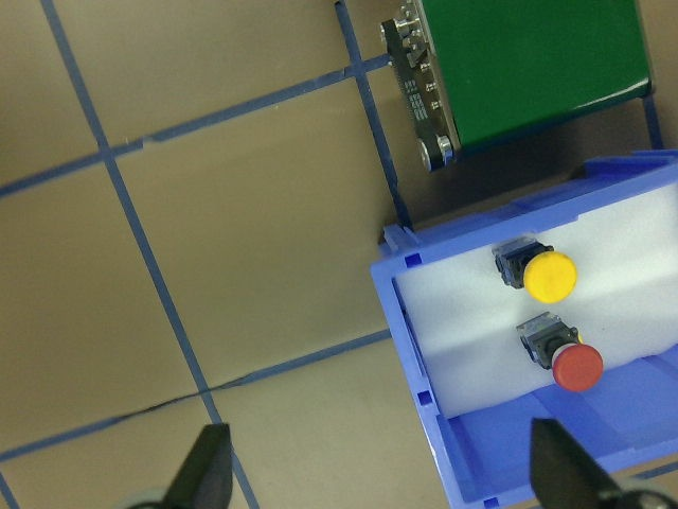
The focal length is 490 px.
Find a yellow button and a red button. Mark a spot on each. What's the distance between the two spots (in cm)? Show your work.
Yellow button: pixel (549, 276), depth ≈ 36.0 cm
Red button: pixel (577, 366), depth ≈ 38.1 cm
Offset in the image plane ≈ 7.7 cm
Depth offset = 38.1 - 36.0 = 2.1 cm
Distance = sqrt(offset in the image plane^2 + depth offset^2) = sqrt(7.7^2 + 2.1^2) = 8.0 cm
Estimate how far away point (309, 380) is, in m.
0.490
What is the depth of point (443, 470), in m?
0.359
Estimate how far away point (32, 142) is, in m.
0.450
